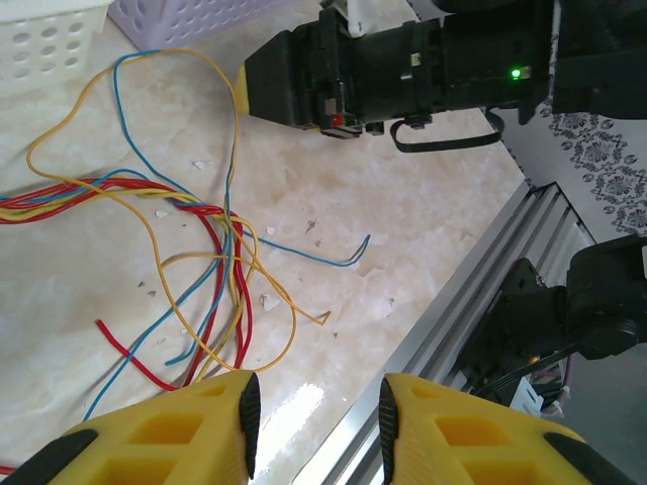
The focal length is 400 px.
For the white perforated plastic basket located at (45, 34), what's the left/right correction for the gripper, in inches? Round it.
left: 6 in
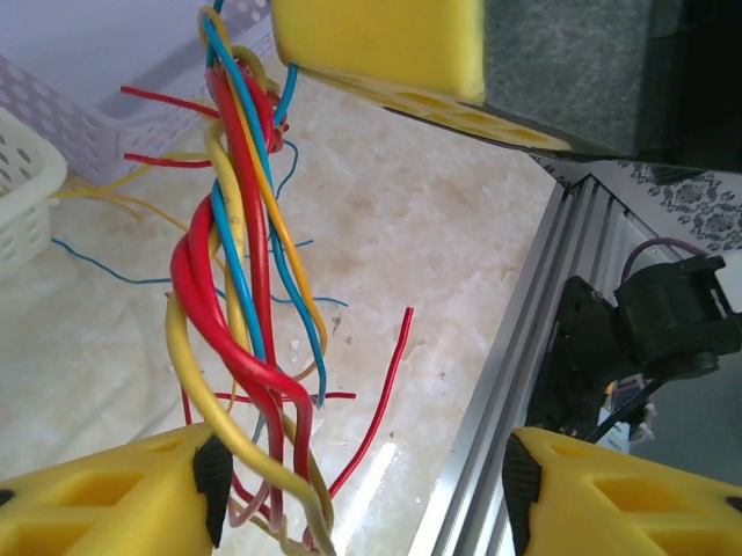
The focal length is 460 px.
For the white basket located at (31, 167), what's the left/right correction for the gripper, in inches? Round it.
left: 7 in
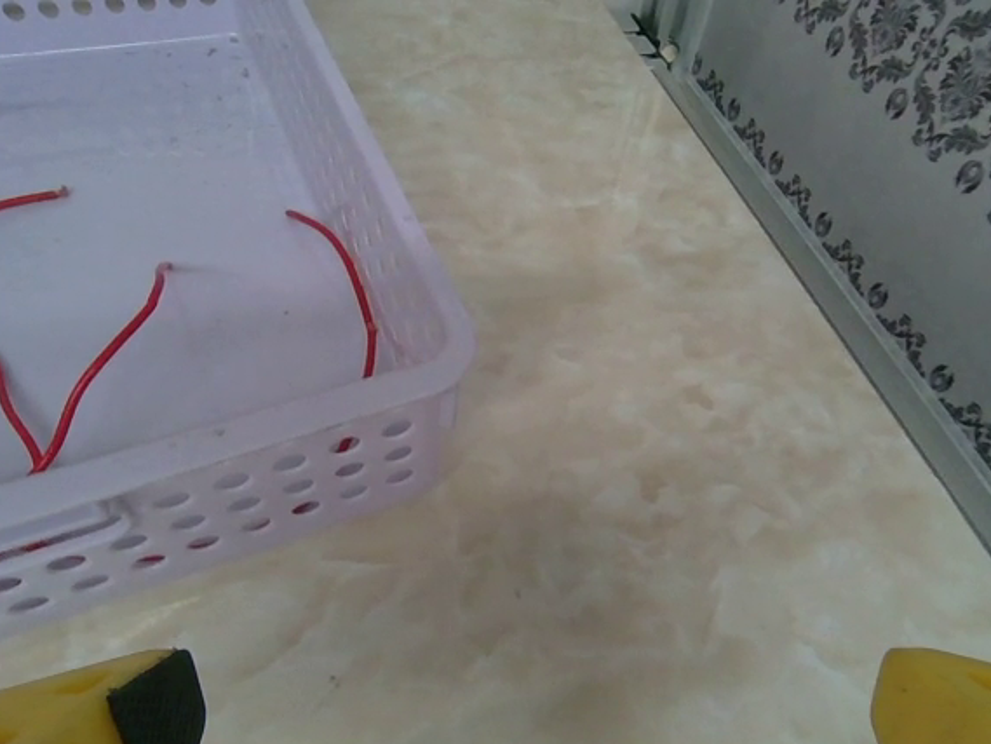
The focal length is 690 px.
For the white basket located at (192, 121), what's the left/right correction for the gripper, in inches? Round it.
left: 7 in
